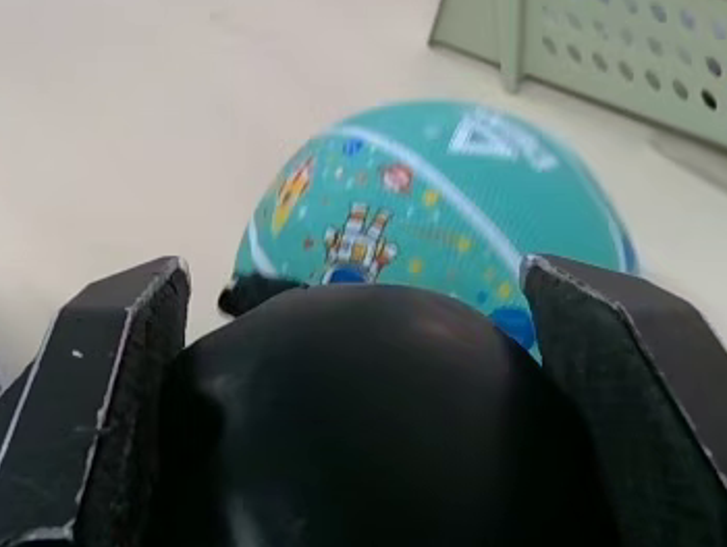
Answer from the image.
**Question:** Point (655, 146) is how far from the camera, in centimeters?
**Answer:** about 57.4cm

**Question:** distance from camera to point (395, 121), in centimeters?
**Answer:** about 33.6cm

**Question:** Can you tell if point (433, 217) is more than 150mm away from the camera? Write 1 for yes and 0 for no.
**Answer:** 1

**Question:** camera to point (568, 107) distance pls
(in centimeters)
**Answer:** about 59.6cm

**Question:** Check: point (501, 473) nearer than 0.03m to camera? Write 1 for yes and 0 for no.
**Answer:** 0

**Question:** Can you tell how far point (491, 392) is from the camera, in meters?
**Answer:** about 0.081m

